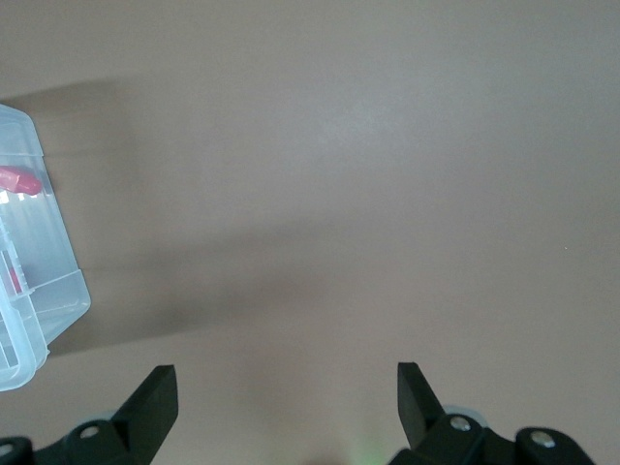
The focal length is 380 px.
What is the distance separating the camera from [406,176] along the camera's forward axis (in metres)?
0.599

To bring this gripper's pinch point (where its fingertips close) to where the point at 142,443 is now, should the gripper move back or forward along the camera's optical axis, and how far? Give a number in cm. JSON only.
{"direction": "back", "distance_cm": 4.3}

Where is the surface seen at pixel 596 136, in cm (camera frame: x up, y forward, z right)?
(15.4, 58.4, 44.7)

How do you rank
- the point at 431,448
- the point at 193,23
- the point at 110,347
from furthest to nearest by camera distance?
the point at 110,347 → the point at 193,23 → the point at 431,448

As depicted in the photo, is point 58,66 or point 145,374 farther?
point 145,374

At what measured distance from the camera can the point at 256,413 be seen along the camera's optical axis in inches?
26.40

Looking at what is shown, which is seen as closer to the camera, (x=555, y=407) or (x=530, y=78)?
(x=530, y=78)

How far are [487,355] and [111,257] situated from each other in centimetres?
66.6

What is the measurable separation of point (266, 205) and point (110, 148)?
0.266 metres

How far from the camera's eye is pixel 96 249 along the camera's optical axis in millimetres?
626

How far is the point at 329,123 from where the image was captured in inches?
23.06

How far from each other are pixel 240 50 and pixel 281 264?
341 mm

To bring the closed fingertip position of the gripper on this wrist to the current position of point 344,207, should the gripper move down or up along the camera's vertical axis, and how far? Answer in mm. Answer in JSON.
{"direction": "up", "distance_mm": 102}

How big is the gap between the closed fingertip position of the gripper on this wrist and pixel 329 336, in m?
0.496

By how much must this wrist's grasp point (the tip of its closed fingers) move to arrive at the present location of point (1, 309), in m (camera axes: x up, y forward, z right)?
(-0.025, 0.253, -0.338)

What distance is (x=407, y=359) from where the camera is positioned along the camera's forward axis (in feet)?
2.130

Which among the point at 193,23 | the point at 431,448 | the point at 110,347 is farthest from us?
the point at 110,347

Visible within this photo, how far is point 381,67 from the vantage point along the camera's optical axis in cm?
57.1

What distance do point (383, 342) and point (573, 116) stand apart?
0.472m

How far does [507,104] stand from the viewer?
1.894 ft

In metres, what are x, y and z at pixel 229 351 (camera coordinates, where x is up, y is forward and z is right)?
(-0.204, 0.650, -0.145)

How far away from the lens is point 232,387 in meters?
0.661

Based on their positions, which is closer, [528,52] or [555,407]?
[528,52]

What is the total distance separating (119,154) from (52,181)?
121 mm

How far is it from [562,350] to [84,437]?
75.1cm

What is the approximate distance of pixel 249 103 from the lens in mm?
582

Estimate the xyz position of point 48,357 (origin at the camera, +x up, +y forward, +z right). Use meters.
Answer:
(-0.220, 0.657, -0.467)
